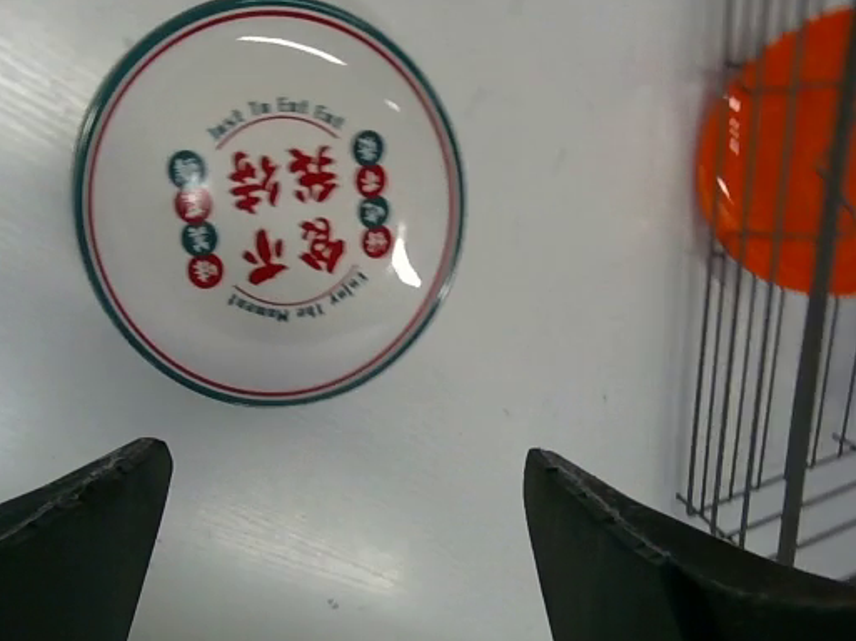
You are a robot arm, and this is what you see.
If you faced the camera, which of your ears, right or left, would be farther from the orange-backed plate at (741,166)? right
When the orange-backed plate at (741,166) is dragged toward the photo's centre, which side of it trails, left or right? right
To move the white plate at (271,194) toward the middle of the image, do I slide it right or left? right
